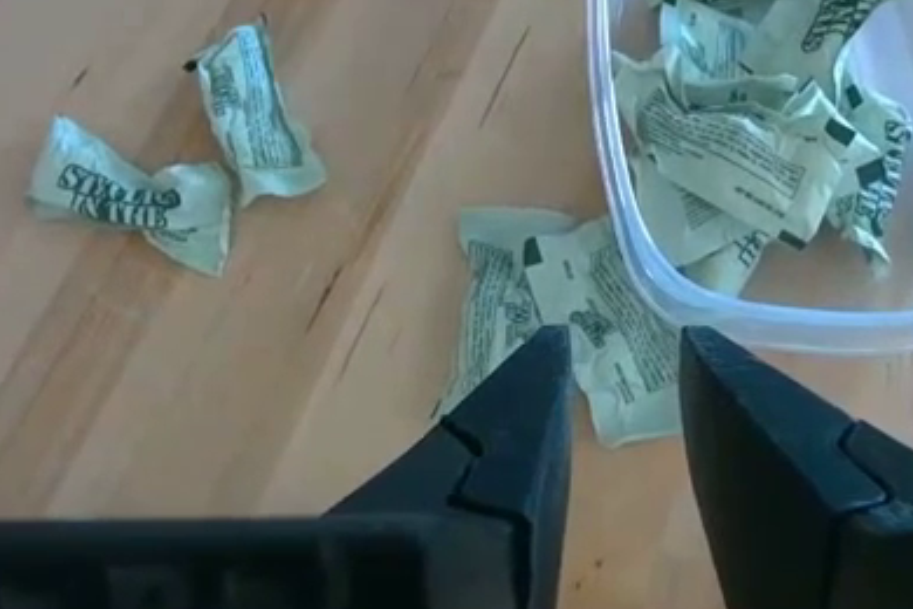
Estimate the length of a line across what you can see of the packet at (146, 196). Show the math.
Actual size ≈ 4.9 cm
Edge pixels: (39, 160), (227, 224)
Size in the image = √((227 - 39)² + (224 - 160)²) = 199 px
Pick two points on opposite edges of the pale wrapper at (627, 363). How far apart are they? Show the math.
Actual size ≈ 5.4 cm
Edge pixels: (568, 236), (661, 435)
Size in the image = √((661 - 568)² + (435 - 236)²) = 220 px
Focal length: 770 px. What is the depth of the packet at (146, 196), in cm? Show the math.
Depth = focal length · actual size / size in the image = 770 · 4.9 / 199 = 19.0 cm
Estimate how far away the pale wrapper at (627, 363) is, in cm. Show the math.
Depth = focal length · actual size / size in the image = 770 · 5.4 / 220 = 18.9 cm
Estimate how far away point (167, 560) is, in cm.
3.4
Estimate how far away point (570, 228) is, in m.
0.197
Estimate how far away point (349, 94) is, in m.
0.214
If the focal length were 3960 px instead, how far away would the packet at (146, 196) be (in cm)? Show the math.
Depth = focal length · actual size / size in the image = 3960 · 4.9 / 199 = 97.5 cm
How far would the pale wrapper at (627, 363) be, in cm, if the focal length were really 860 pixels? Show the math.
Depth = focal length · actual size / size in the image = 860 · 5.4 / 220 = 21.1 cm
